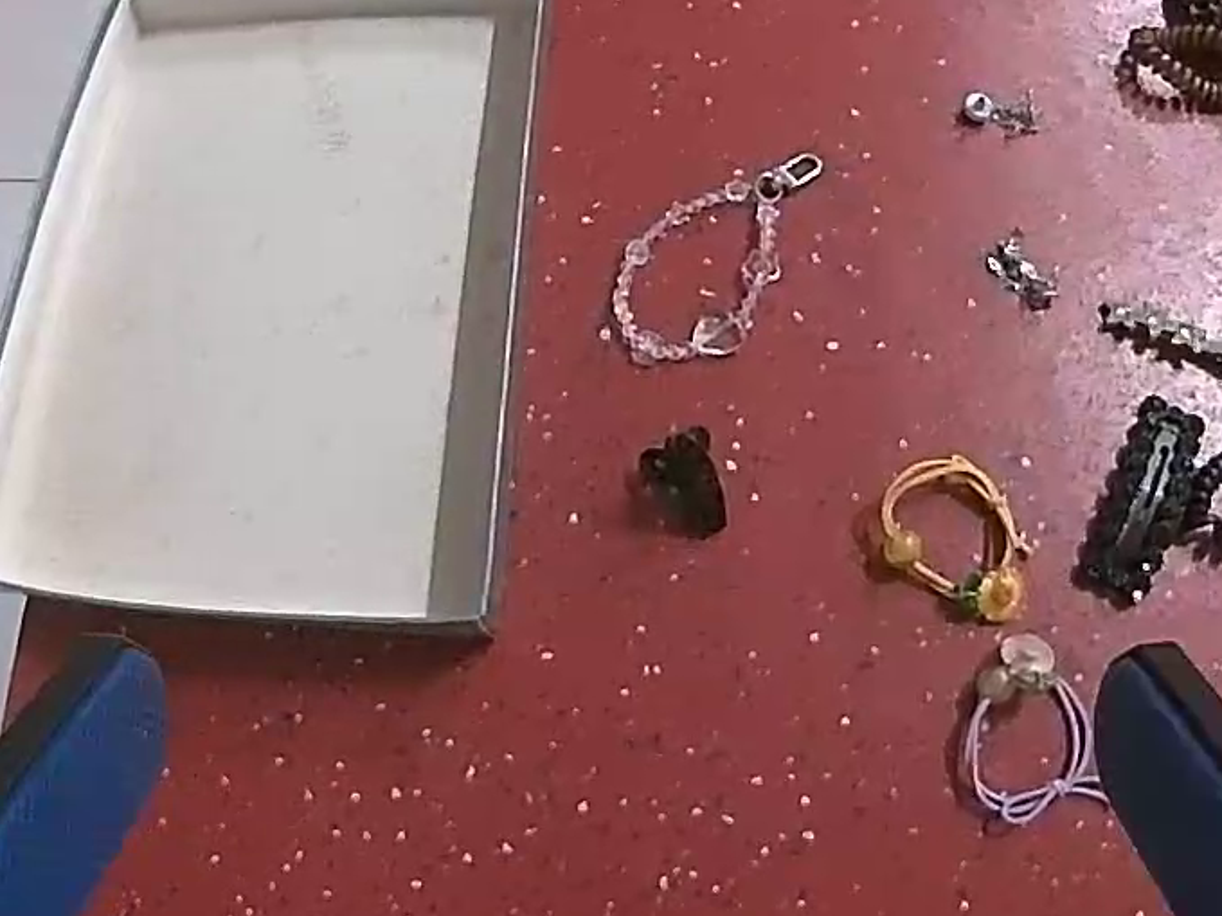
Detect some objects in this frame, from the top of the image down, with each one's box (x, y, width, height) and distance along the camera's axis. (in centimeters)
- black hair clip: [1073, 396, 131, 209], 37.2 cm
- black hair clip: [637, 425, 90, 113], 37.2 cm
- yellow hair tie: [876, 455, 155, 169], 36.1 cm
- purple hair tie: [959, 633, 150, 195], 34.6 cm

